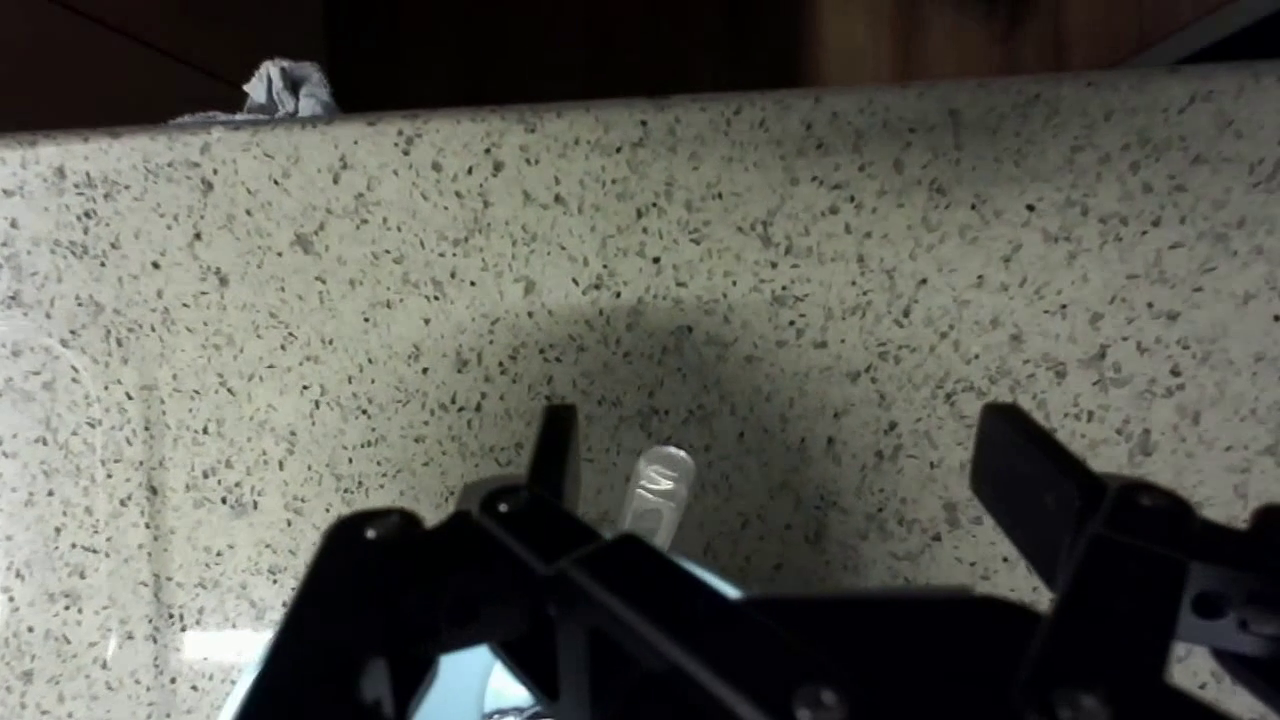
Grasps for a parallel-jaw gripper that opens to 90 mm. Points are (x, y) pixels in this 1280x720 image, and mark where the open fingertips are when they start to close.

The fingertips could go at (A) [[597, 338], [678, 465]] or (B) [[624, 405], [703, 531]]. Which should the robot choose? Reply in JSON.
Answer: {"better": "B", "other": "finger_hits_object"}

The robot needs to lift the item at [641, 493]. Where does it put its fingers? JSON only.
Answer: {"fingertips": [[603, 442], [731, 485]]}

